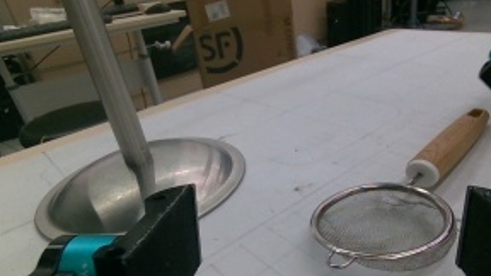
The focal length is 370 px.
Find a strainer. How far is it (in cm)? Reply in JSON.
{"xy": [384, 224], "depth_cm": 20.7}
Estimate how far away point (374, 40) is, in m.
0.623
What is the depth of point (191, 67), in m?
2.668
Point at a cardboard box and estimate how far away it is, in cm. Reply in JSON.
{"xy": [241, 19], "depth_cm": 181.9}
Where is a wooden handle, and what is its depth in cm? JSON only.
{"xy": [435, 161], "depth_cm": 22.1}
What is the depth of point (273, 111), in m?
0.378
